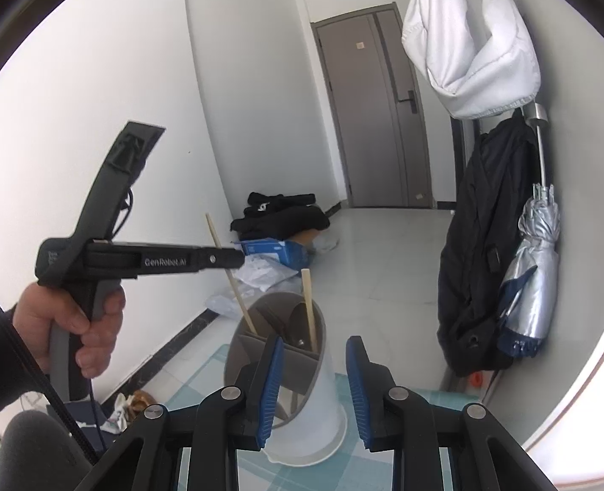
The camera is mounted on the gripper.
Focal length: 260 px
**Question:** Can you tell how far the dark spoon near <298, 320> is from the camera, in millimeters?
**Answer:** approx. 243 mm

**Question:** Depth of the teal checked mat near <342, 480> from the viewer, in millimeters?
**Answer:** approx. 192 mm

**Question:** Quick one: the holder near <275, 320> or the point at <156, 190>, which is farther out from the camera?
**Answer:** the point at <156, 190>

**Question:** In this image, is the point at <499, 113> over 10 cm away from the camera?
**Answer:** yes

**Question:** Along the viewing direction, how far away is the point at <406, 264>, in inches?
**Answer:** approx. 54.9 in

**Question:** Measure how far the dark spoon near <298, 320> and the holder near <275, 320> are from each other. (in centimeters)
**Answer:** approx. 3.2 cm

